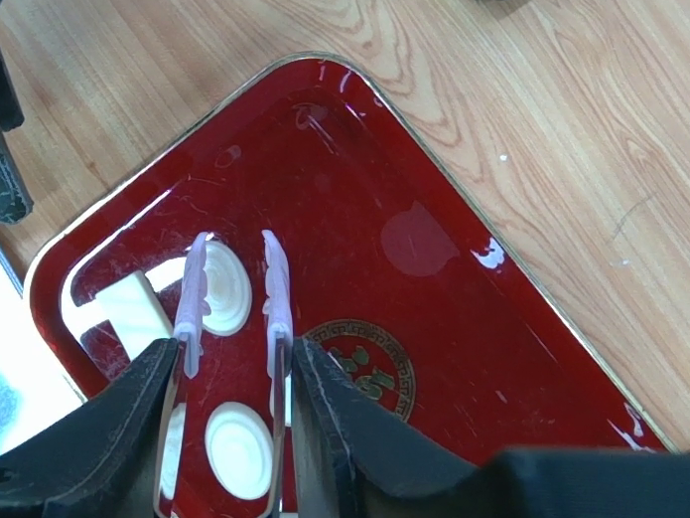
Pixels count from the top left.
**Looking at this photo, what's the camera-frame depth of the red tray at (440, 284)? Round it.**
roughly 27 cm

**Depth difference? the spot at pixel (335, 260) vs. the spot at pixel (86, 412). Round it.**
roughly 18 cm

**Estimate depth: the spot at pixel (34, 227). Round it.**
roughly 26 cm

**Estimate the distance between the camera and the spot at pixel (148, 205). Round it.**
roughly 26 cm

